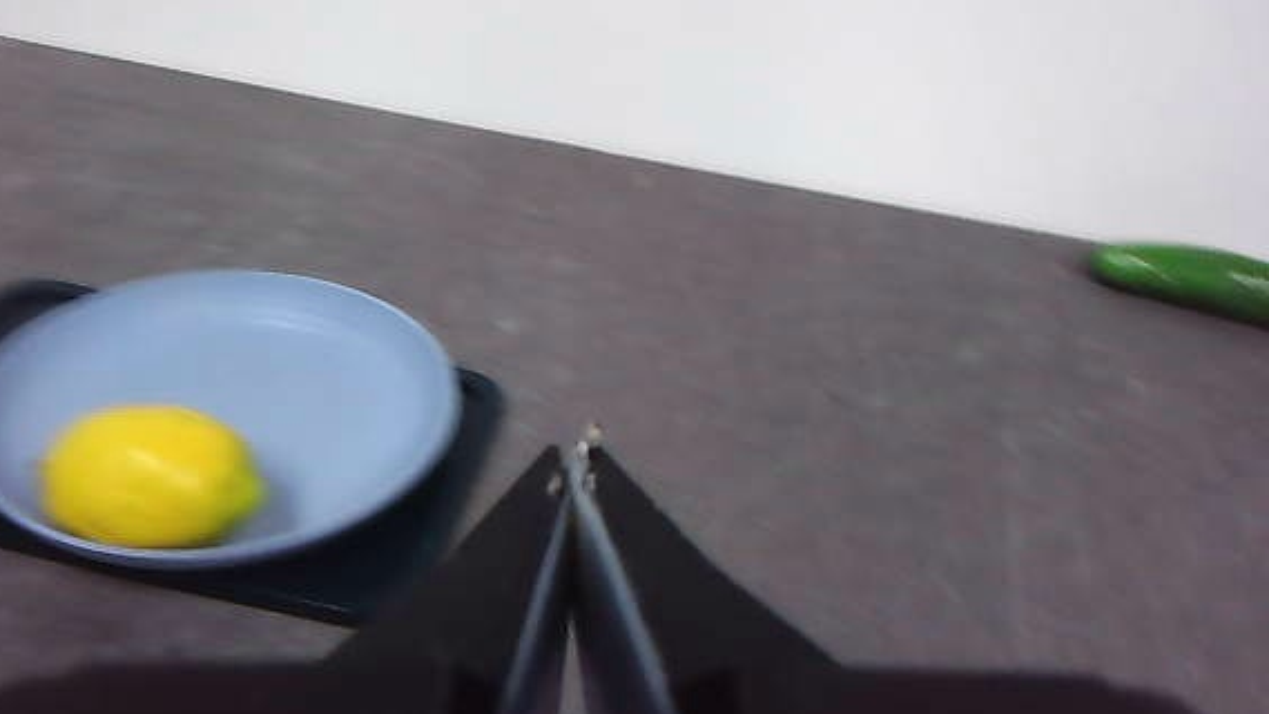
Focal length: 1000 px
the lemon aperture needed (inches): 2
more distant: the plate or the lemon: plate
